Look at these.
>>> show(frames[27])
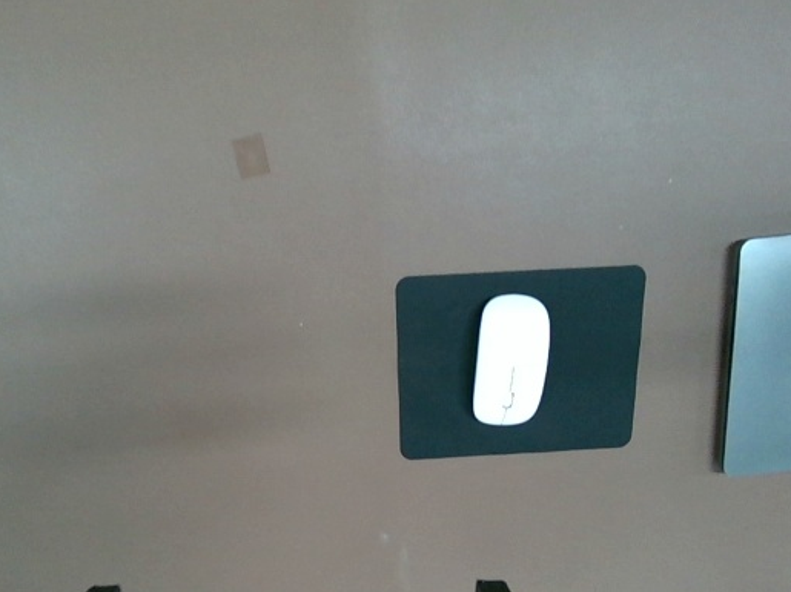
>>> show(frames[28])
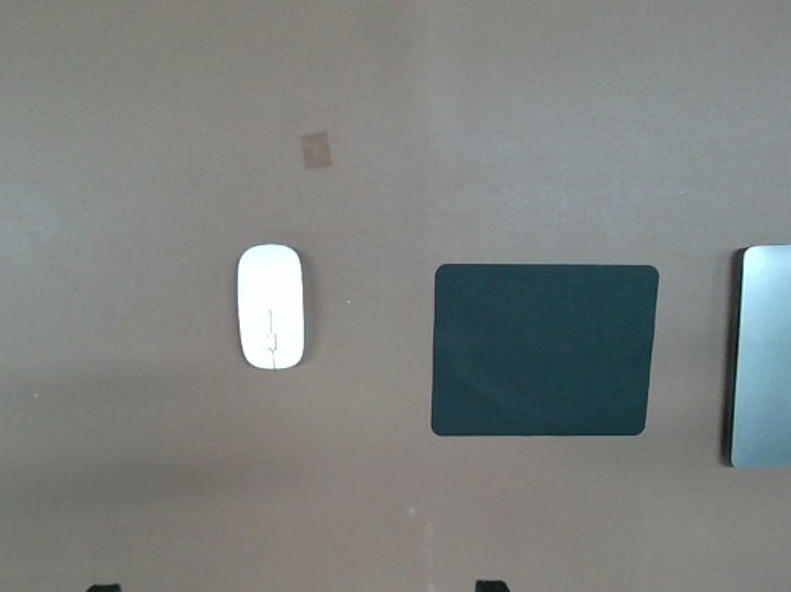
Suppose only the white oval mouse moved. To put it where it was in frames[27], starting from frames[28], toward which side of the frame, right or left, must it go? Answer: right
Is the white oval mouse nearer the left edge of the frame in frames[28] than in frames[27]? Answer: yes
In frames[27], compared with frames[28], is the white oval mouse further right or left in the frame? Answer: right
